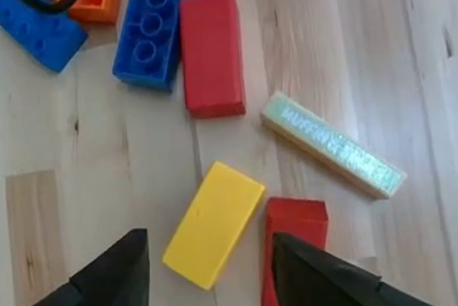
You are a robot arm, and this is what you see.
How far must the fingertips go to be at the yellow block at [214, 224]? Answer in a sentence.
=> From the fingertips, the distance to the yellow block at [214, 224] comes to 97 millimetres.
How far ahead of the fingertips is the red block at [297, 217], measured along the gripper's pointing direction? Answer in a sentence.
=> Ignoring sideways offset, the red block at [297, 217] is ahead of the fingertips along the approach axis by 91 millimetres.
Would the tool's pointing direction hit within 50 millimetres of the red block at [297, 217]? Return a boolean.
=> False
